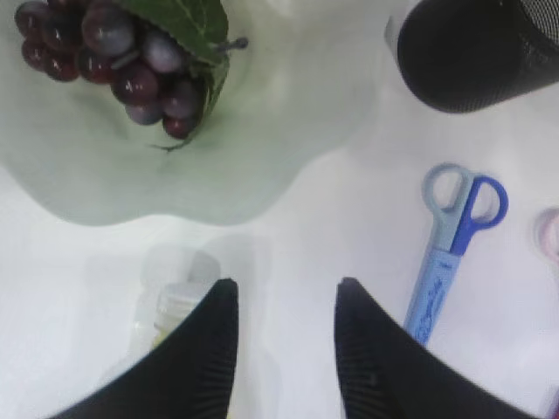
(1) Check: point (193, 146) nearer than 600 mm to camera? Reply YES or NO.
Solution: YES
(2) Estimate the distance from the camera to point (168, 154). No need to be exact.
Solution: It's roughly 229 mm from the lens.
(3) Find the depth of the bottle at pixel (175, 292). No need to be exact.
Solution: Estimated at 207 mm.
(4) Verify: point (282, 287) has smaller depth from the camera than point (341, 75). Reply YES or NO.
Solution: NO
(5) Camera-to-point (295, 168) range? No need to be exact.
Solution: Approximately 255 mm.
(6) is the camera less than 600 mm away from point (314, 195)
Reply YES or NO.
Solution: YES
